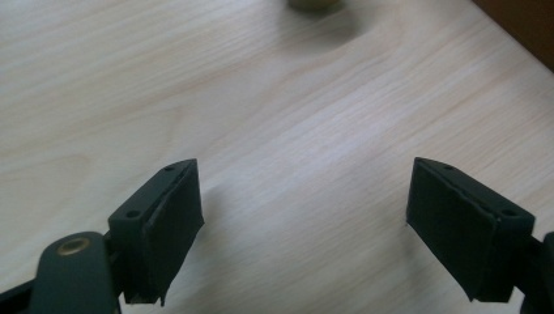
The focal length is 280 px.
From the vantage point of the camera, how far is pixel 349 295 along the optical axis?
0.337 feet

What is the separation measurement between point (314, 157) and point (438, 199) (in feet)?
0.17

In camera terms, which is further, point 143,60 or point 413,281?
point 143,60

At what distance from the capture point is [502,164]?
0.12 meters

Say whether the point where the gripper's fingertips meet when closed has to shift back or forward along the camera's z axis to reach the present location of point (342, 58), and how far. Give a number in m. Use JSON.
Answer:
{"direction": "forward", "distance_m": 0.026}

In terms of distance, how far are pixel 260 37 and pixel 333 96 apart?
0.158 feet

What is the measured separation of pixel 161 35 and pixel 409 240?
0.482 ft

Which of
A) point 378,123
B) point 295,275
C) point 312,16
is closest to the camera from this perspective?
point 295,275

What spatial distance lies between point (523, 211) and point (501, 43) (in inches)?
4.93

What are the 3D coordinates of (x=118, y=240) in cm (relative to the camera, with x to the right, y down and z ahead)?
(-3.5, 1.8, 6.2)

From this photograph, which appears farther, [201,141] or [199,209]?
[201,141]

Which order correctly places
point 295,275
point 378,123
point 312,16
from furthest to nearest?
point 312,16 > point 378,123 > point 295,275

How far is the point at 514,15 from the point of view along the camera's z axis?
0.14 meters

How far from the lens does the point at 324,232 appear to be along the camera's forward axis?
0.362 feet

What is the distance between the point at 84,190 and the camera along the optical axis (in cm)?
11.3

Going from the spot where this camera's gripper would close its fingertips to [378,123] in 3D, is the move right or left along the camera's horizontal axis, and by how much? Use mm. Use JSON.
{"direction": "right", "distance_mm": 36}

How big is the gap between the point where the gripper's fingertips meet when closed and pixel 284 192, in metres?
0.01

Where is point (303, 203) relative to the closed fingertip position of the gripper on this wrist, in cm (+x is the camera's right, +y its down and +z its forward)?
(0.1, 1.1, 0.0)

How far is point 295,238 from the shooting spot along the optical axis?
0.358ft

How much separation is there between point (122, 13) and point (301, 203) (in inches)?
5.23

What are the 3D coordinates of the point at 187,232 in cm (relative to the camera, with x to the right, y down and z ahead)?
(-2.6, 2.2, 8.2)

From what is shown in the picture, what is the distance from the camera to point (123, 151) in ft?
0.39

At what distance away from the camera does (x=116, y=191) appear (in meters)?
0.11

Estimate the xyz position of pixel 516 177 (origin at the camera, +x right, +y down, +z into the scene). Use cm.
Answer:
(10.3, 0.9, 12.1)

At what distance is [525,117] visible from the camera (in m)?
0.13

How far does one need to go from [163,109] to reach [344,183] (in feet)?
0.28

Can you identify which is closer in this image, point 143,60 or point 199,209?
point 199,209
